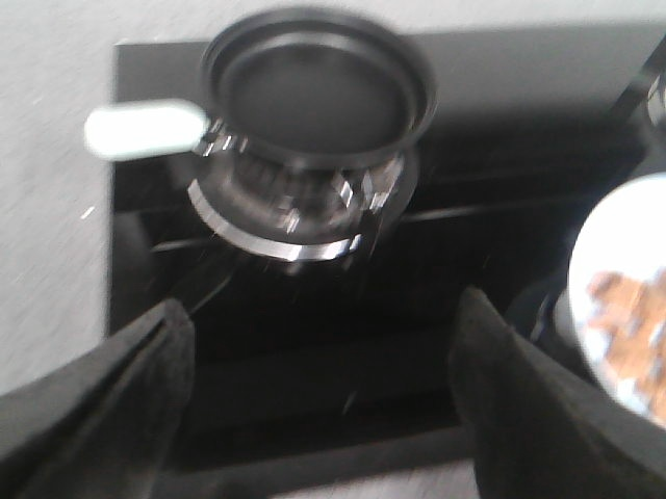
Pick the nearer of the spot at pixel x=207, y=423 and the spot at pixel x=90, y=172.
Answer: the spot at pixel x=207, y=423
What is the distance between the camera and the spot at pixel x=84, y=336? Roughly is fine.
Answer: around 33 centimeters
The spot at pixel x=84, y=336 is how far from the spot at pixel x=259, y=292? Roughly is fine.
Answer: around 11 centimeters
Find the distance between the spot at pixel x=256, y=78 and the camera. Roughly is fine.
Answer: around 38 centimeters
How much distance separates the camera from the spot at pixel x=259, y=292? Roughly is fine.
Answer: around 35 centimeters
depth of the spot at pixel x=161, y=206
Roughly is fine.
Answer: around 39 centimeters
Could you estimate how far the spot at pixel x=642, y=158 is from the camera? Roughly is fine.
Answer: around 44 centimeters
